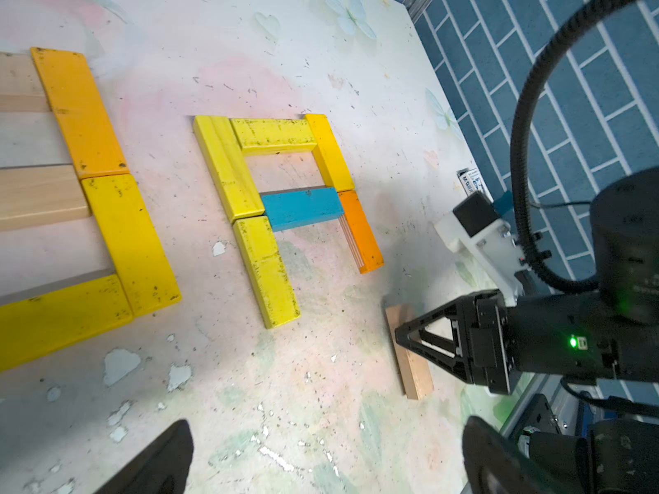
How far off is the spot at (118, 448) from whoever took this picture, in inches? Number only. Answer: 6.1
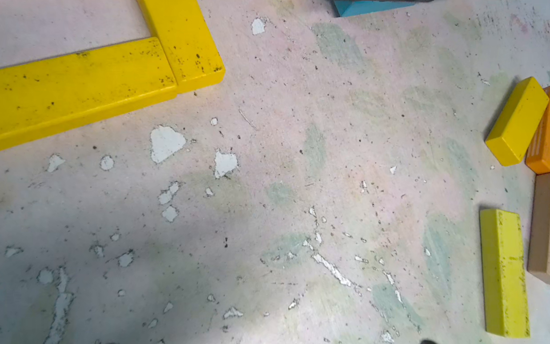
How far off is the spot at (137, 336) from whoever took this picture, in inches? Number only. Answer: 5.7
